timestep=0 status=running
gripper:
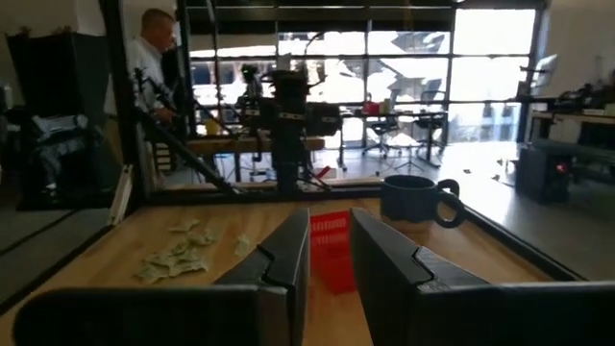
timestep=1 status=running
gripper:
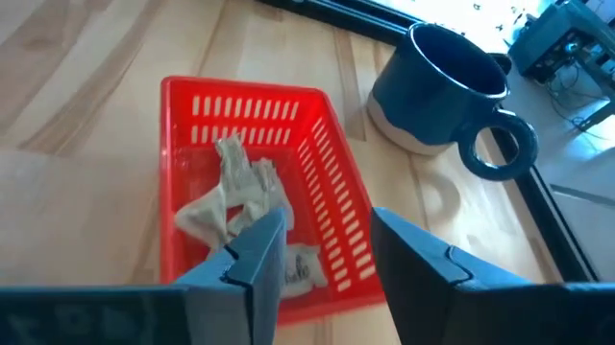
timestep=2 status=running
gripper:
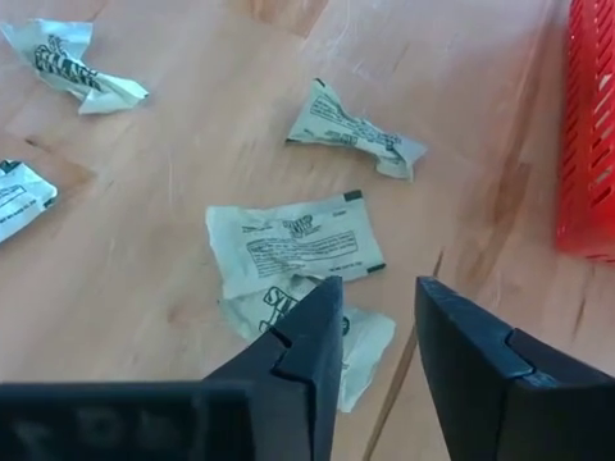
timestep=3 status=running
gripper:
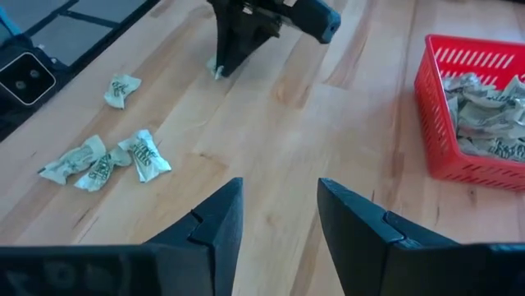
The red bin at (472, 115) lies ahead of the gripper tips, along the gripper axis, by 6 inches.
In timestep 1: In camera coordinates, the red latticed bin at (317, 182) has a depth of 9 inches.
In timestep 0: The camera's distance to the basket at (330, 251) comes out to 20 inches.
